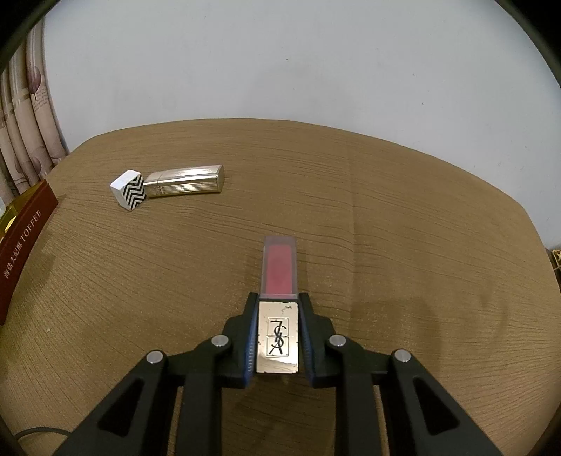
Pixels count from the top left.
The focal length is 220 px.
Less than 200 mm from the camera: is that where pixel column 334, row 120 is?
No
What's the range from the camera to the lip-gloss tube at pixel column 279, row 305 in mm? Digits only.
102
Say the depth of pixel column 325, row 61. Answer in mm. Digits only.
244
